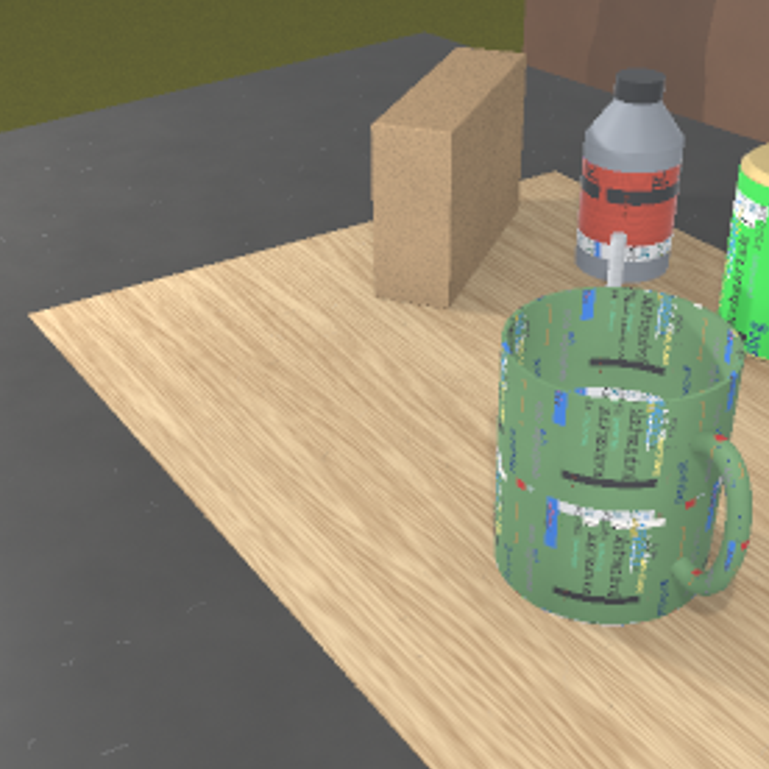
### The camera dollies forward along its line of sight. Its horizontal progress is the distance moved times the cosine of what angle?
approx. 31 deg

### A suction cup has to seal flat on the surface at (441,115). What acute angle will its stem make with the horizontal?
approx. 89 deg

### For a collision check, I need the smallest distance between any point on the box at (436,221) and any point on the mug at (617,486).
approx. 20.2 centimeters

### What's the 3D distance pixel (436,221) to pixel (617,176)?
approx. 11.9 centimeters

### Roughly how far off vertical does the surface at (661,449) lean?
approx. 0 deg

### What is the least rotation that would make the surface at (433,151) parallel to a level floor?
approx. 90 deg

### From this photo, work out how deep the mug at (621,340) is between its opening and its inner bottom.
approx. 10.7 centimeters

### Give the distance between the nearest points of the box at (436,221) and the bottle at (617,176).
approx. 5.7 centimeters

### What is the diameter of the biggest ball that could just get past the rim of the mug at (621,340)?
approx. 9.5 centimeters

